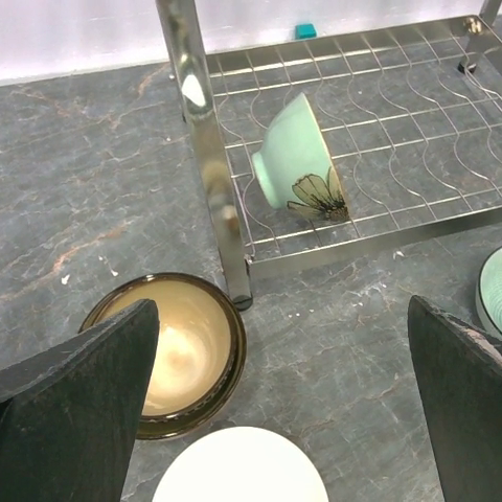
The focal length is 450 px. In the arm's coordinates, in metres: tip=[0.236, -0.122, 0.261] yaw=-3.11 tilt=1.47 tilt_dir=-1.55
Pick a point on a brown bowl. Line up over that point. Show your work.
Brown bowl: pixel (201, 344)
Spot straight below the gripper: (280, 435)
Gap right in the image ≈ -0.065 m
Gap up in the image ≈ 0.074 m
Image right, in the arm's axes = (cos(yaw), sin(yaw)) = (cos(-3.11), sin(-3.11)) = (-1.000, -0.032)
Image up, in the arm's axes = (-sin(yaw), cos(yaw)) = (0.032, -1.000)
Move = gap right · image right + gap up · image up = -0.065 · (-1.000, -0.032) + 0.074 · (0.032, -1.000) = (0.067, -0.072) m
New position = tip + move = (0.236, -0.122) + (0.067, -0.072) = (0.303, -0.194) m
Distance to move = √(0.067² + (-0.072)²) = 0.098 m
Lined up already (within 0.02 m)? 0.098 ≥ 0.02, so no
